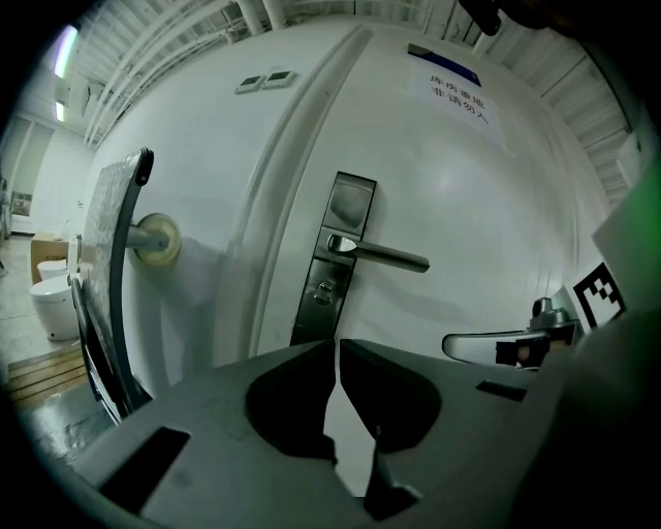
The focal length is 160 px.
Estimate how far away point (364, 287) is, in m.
0.247
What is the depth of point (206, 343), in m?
0.294
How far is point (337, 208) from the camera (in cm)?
23.9
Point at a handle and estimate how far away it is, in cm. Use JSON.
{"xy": [341, 245], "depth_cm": 18.4}
